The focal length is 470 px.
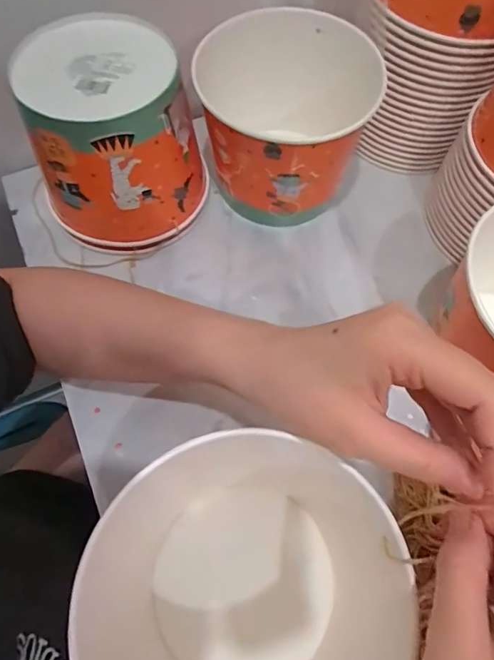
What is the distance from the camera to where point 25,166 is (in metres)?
0.52

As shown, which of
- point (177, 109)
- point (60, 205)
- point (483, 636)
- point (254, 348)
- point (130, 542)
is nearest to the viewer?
point (483, 636)

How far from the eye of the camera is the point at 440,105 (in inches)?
17.15

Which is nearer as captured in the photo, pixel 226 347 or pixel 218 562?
pixel 226 347

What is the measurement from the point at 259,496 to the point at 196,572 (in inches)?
2.68

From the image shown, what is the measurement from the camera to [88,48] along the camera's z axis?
15.21 inches

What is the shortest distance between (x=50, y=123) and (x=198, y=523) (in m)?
0.32

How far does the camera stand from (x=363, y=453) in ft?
0.71

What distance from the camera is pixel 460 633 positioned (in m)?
0.19

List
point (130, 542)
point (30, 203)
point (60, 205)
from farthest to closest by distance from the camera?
point (30, 203) → point (60, 205) → point (130, 542)

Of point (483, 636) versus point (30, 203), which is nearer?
point (483, 636)

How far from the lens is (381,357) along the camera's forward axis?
204mm

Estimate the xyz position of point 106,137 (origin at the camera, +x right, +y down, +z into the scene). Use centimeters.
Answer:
(-10.7, -14.7, 35.3)

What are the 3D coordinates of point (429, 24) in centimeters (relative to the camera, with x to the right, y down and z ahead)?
(15.0, -25.1, 37.0)

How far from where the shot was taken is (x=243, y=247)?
18.61 inches

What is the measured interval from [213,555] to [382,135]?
41.5cm

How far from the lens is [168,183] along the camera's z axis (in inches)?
16.45

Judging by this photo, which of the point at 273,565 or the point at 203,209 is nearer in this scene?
the point at 273,565

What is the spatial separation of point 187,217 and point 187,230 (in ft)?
0.05

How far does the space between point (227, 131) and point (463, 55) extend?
21.6 centimetres

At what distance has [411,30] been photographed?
0.38 m

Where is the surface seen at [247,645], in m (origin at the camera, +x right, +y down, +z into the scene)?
(0.001, 0.214, 0.331)

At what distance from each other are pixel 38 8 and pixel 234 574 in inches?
19.86
